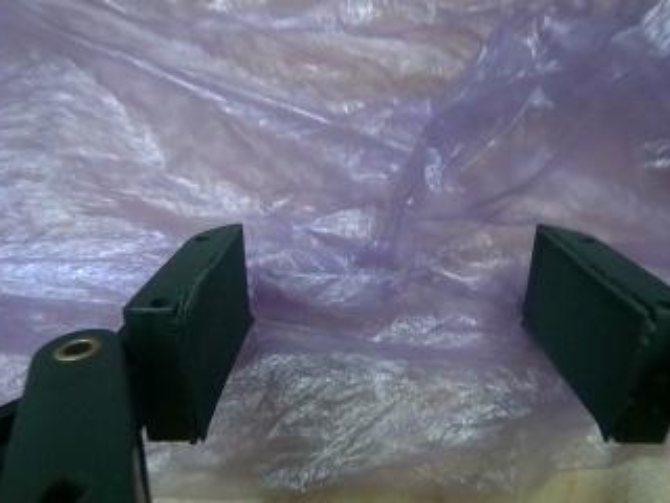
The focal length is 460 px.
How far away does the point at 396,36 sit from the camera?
0.528 feet

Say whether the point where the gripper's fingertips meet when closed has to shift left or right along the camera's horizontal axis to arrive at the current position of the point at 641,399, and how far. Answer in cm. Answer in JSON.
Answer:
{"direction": "right", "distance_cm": 3.5}

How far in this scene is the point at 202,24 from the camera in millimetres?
170

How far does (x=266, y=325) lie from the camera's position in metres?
0.105

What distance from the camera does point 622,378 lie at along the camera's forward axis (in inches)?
2.81

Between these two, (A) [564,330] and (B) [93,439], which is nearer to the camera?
(B) [93,439]

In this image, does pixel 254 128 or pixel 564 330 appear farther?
pixel 254 128

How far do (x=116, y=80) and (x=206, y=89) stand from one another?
0.037 m

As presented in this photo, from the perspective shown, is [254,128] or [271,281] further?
[254,128]

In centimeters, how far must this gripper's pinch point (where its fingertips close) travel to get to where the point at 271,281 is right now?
3.0

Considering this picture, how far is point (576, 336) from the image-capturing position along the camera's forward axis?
8.5cm

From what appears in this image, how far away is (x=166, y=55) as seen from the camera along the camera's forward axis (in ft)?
0.550

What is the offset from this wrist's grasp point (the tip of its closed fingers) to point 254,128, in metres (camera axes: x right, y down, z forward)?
(-0.040, -0.042, 0.038)

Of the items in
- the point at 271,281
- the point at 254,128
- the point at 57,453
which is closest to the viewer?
the point at 57,453

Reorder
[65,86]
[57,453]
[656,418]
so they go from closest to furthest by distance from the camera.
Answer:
[57,453] → [656,418] → [65,86]

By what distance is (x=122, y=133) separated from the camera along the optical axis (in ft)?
0.516

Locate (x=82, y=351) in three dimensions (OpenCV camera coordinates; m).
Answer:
(-0.038, 0.015, 0.069)

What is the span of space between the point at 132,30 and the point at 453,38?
12.0 centimetres

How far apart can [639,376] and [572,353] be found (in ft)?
0.056

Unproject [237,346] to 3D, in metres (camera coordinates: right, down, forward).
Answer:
(-0.020, 0.020, 0.094)

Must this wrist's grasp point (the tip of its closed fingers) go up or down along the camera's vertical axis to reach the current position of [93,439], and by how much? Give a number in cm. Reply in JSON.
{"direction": "down", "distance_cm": 1.9}

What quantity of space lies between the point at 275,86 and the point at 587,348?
4.98 inches

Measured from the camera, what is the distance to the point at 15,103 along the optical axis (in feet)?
0.554

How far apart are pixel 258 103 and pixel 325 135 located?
25 millimetres

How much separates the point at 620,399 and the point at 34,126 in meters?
0.190

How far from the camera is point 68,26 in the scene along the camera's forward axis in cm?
17.6

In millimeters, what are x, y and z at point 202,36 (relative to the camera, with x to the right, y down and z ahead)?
(-49, -79, 169)
